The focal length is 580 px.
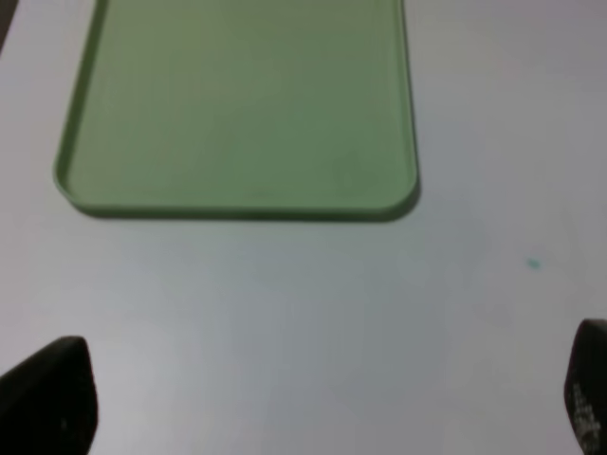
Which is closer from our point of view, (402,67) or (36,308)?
(36,308)

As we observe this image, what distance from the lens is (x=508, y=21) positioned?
1.729 ft

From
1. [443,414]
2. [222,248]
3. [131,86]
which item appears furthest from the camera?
[131,86]

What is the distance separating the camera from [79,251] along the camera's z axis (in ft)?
1.34

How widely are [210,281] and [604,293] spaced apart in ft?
0.89

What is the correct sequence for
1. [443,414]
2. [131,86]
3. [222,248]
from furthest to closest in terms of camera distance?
[131,86]
[222,248]
[443,414]

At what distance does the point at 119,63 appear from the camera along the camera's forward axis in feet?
1.60

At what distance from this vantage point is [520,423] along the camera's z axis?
0.36 metres

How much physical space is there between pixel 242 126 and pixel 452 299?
0.21m

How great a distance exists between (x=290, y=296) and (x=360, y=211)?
0.08m

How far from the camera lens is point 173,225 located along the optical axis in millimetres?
419

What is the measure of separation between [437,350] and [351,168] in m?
0.15

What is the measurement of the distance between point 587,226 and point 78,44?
1.433ft

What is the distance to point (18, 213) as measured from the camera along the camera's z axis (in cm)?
42.1

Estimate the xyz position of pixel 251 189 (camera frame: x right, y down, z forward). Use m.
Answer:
(-0.038, -0.027, 0.433)

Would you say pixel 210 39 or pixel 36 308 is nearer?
pixel 36 308

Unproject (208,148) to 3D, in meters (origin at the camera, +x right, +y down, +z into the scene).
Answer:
(-0.074, -0.060, 0.450)

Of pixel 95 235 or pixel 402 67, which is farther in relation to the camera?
pixel 402 67

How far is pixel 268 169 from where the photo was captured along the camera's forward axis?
0.44 meters

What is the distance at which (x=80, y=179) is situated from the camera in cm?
43.4

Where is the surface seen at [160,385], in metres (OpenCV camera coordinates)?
(-0.089, 0.101, 0.365)

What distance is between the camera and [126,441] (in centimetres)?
34.9

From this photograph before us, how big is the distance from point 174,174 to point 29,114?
13.3cm
